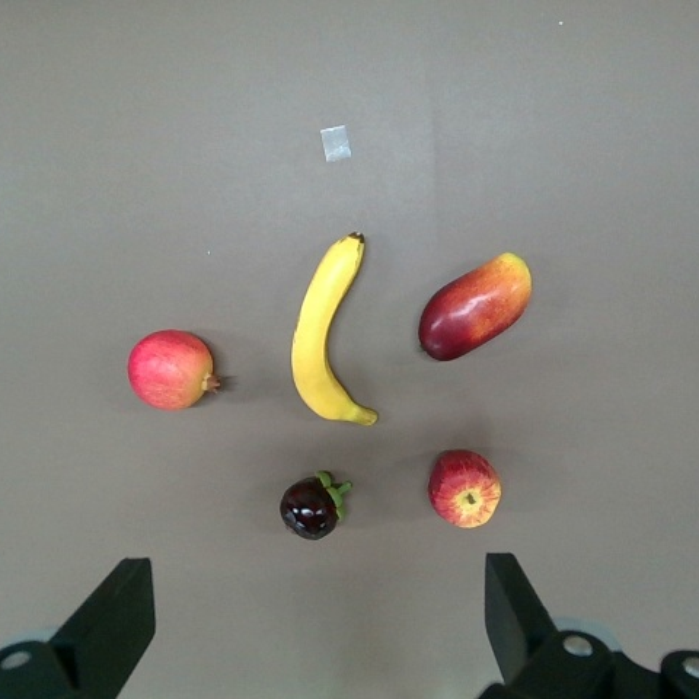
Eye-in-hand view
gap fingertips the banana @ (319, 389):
0.384 m
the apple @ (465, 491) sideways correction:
right by 0.110 m
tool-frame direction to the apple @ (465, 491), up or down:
down
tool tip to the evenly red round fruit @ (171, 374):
0.389 m
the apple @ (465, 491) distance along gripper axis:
0.360 m
